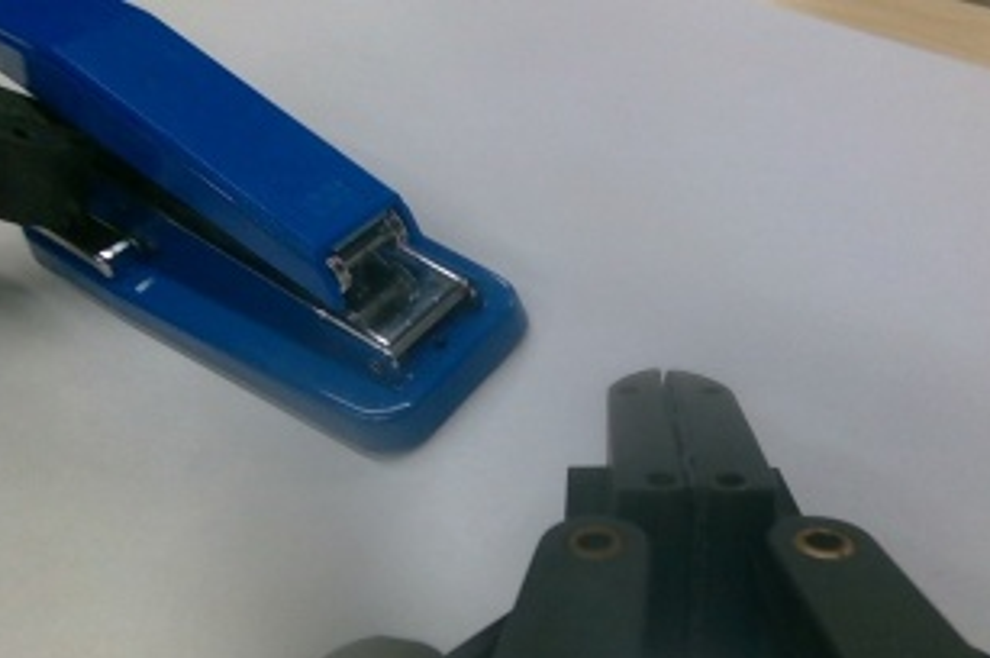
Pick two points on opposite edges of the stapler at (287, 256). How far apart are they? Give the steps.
Actual size ≈ 12.5 cm
Opposite edges: (10, 90), (486, 376)
Apparent size = sqrt((486 - 10)^2 + (376 - 90)^2) = 555 px
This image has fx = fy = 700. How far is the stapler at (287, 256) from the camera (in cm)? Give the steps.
Distance = focal length * actual size / apparent size = 700 * 12.5 / 555 = 15.8 cm
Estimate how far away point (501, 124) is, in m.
0.218
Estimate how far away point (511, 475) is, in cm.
14.0
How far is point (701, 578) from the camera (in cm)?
7.6
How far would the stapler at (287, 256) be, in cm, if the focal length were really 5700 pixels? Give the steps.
Distance = focal length * actual size / apparent size = 5700 * 12.5 / 555 = 128.4 cm
